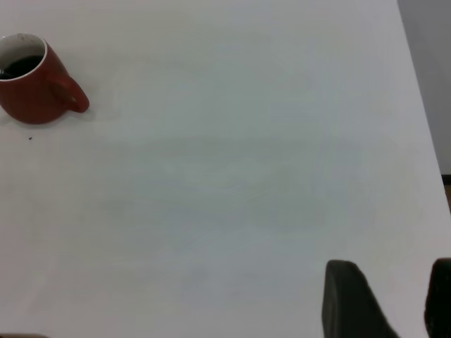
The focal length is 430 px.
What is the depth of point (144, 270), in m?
0.481
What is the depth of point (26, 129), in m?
0.577
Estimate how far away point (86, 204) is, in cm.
52.2
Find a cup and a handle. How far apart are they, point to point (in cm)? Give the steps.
Cup: pixel (39, 95), depth ≈ 53.7 cm
Handle: pixel (79, 105), depth ≈ 56.0 cm
Gap in the image plane ≈ 4.2 cm
Depth gap = 56.0 - 53.7 = 2.3 cm
Total distance = √(gap in the image plane² + depth gap²) = √(4.2² + 2.3²) = 4.8 cm
